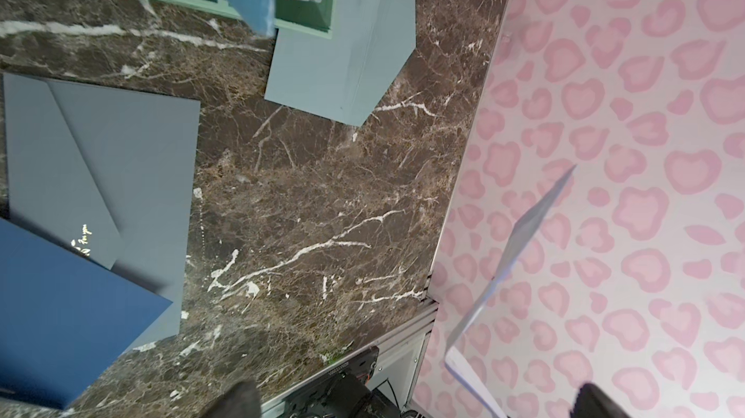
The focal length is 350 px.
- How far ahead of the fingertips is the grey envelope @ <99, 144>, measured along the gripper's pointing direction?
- 0.184 m.
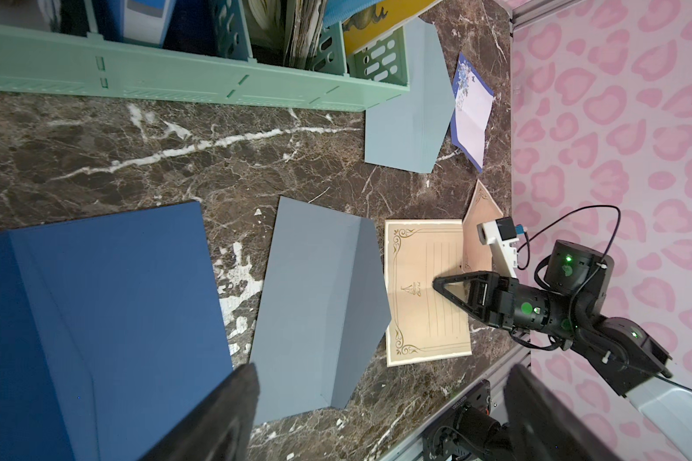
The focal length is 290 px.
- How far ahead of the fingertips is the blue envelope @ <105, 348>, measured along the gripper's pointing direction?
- 0.094 m.
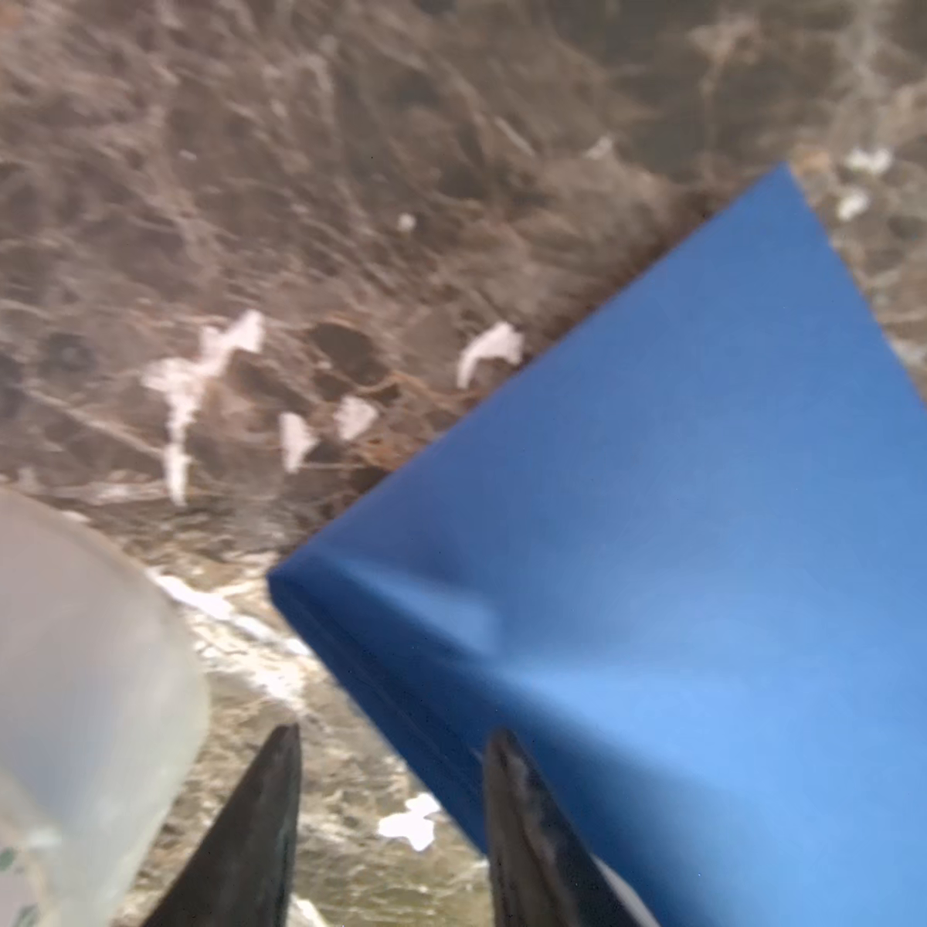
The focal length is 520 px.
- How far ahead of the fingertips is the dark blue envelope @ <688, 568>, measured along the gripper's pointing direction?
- 0.015 m.
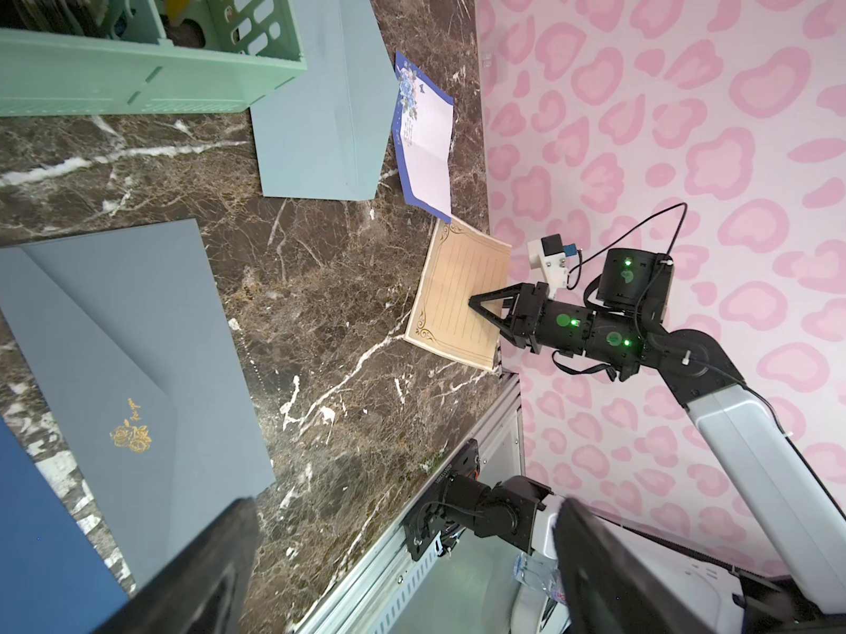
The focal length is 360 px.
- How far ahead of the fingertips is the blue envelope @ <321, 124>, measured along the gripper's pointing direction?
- 0.310 m.
